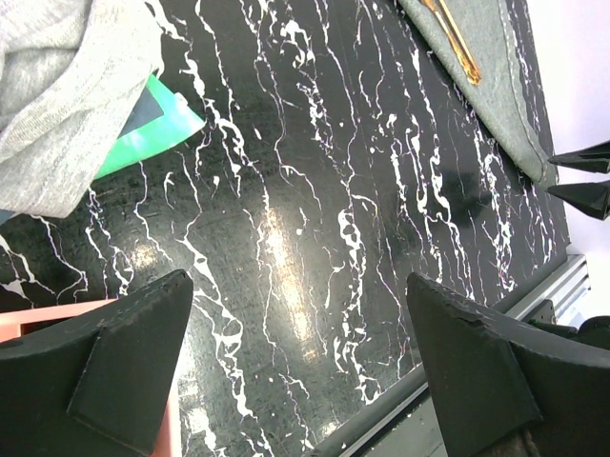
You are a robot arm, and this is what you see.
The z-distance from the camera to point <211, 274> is 294 millimeters.
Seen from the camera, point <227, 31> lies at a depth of 315 millimeters.
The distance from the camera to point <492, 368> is 85 millimeters.
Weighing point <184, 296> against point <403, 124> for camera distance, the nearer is point <184, 296>.
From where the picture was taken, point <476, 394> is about 93 millimeters away.
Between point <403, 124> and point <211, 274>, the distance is 295 millimeters.
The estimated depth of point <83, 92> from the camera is 199 millimeters.
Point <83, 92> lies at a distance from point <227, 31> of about 160 millimeters.
